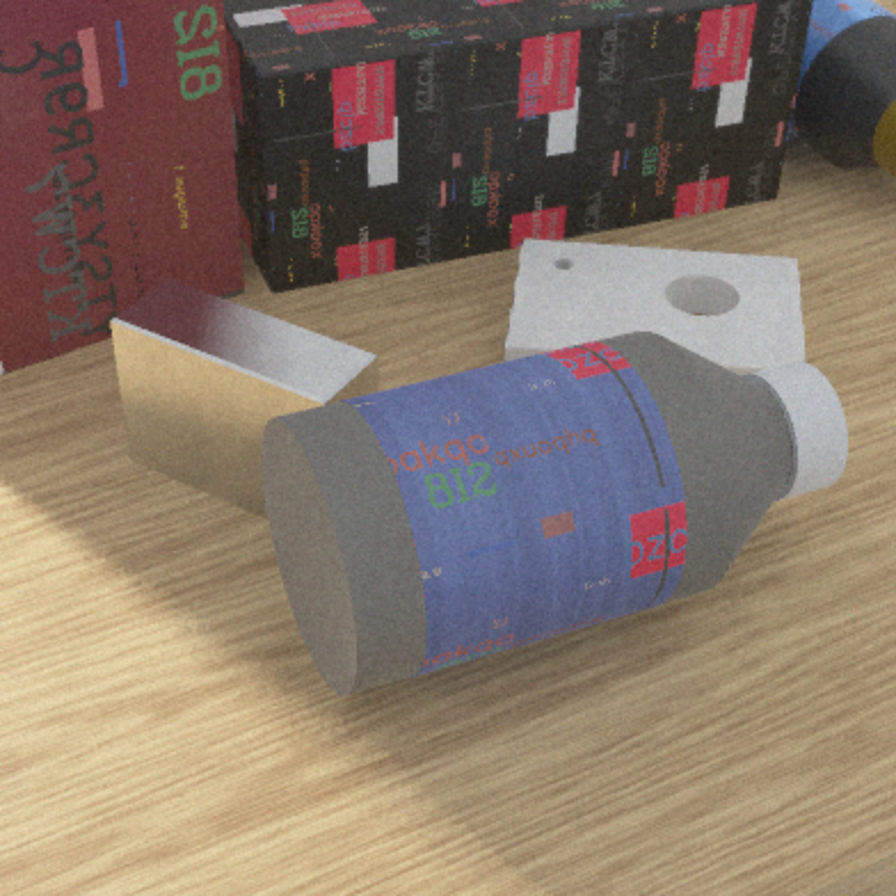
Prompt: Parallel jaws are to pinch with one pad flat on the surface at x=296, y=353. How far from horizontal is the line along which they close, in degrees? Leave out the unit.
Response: 90

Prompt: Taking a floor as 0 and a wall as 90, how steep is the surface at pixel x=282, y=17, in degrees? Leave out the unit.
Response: 0

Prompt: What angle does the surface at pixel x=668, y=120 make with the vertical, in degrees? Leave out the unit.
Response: 0

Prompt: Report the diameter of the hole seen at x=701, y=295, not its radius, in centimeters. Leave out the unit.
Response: 2.1

